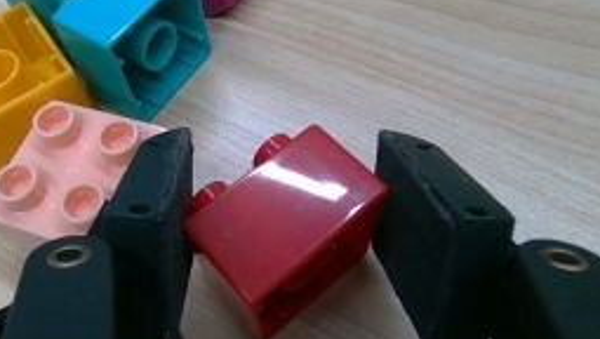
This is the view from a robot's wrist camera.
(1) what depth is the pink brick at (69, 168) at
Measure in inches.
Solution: Close to 4.1 in.
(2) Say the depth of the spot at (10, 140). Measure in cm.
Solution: Maybe 11.4 cm.
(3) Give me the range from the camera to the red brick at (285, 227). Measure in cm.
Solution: It's 8.3 cm away.
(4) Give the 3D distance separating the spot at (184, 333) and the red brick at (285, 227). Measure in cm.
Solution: Roughly 4.2 cm in a straight line.
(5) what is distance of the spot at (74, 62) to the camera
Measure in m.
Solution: The camera is 0.136 m from the spot at (74, 62).
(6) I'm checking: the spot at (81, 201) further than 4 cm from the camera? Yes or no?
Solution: Yes.
